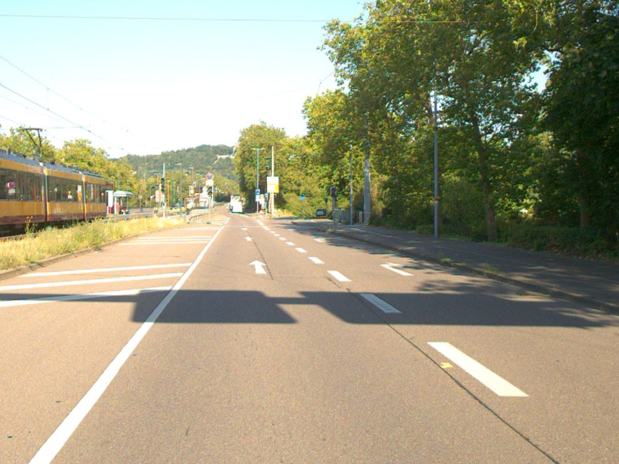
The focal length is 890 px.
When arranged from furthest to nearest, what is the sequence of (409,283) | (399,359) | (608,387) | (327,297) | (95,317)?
(409,283) → (327,297) → (95,317) → (399,359) → (608,387)

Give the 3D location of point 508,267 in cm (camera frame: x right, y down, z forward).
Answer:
(488, 84, 2230)

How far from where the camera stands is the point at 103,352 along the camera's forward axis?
358 inches

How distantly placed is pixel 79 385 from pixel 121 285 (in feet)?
31.6

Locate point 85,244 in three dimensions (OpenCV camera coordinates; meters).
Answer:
(-6.98, 0.37, 27.56)

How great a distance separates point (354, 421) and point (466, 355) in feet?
11.0

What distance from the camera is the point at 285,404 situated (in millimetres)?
7032

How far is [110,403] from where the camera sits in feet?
22.2

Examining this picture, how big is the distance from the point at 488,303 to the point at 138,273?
27.5ft

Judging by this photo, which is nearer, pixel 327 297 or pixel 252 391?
pixel 252 391

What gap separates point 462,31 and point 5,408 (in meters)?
24.9

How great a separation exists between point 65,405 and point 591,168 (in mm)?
20984

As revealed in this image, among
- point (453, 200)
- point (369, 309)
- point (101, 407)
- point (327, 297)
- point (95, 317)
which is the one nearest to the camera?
point (101, 407)

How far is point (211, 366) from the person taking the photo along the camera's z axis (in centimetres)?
849

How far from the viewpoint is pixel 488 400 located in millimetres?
7294

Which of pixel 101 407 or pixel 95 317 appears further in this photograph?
pixel 95 317

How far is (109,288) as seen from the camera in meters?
16.1

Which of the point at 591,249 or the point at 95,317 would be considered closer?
the point at 95,317

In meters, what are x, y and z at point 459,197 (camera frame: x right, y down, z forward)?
(7.09, -1.56, 42.51)

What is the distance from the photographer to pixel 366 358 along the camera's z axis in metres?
9.13

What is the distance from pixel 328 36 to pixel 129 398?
5261 centimetres

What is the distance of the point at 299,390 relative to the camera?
294 inches

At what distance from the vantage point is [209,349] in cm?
940
